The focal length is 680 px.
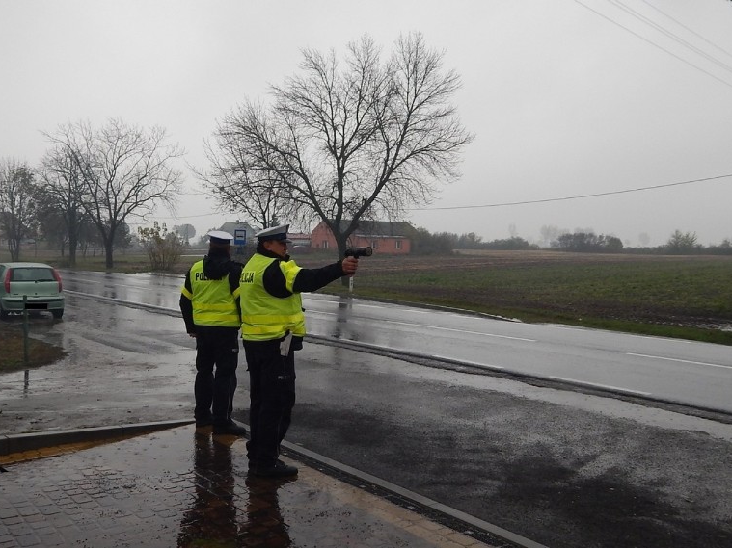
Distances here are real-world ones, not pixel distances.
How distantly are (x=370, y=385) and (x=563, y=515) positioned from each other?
15.3 feet

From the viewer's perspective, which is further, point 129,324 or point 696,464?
point 129,324

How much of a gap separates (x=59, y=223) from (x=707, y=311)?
5941 cm

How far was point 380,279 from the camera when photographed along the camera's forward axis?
1514 inches

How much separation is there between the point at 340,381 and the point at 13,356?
18.8 feet

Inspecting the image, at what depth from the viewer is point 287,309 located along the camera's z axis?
211 inches

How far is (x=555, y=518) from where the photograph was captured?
190 inches

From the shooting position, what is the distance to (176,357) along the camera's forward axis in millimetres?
11522

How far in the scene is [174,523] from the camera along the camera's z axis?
4.39 m

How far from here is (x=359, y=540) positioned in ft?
13.8

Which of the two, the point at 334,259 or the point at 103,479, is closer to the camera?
the point at 103,479

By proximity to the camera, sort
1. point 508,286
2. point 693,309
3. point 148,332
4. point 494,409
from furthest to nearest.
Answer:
point 508,286 → point 693,309 → point 148,332 → point 494,409

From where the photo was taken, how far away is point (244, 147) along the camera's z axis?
105ft

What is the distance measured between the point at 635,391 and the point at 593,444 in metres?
2.92

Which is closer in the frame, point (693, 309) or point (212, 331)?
point (212, 331)

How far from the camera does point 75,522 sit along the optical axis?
4.36 meters

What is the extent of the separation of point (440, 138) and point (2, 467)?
90.5ft

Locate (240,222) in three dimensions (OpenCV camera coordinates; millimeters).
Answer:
(-7240, -2951, 39108)

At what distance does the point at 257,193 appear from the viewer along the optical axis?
32.2 metres

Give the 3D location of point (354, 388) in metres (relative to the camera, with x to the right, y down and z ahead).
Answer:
(-0.16, 1.54, 9.14)

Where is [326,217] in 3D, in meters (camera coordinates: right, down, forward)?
(-1.89, -2.71, 32.37)

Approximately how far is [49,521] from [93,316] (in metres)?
14.8

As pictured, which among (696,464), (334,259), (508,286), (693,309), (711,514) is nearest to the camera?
(711,514)
